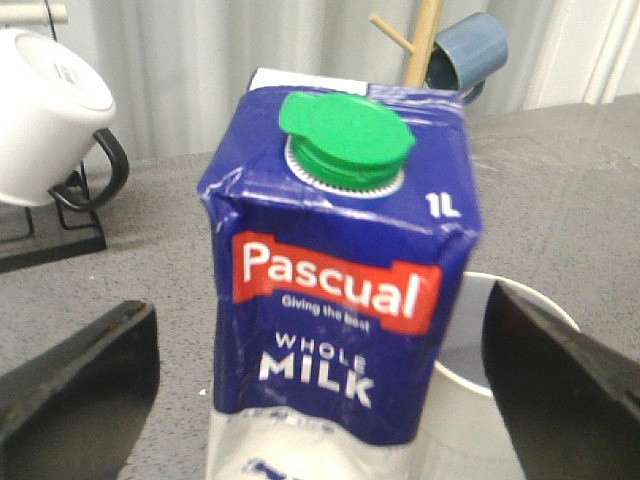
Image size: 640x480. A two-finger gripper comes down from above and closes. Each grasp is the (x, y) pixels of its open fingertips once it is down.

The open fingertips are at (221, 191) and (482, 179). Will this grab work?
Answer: No

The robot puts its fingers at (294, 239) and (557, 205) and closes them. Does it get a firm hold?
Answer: No

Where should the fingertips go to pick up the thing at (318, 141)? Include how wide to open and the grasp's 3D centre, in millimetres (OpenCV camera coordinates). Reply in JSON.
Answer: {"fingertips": [[236, 135], [449, 159]], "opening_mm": 55, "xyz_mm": [5, -18, 126]}

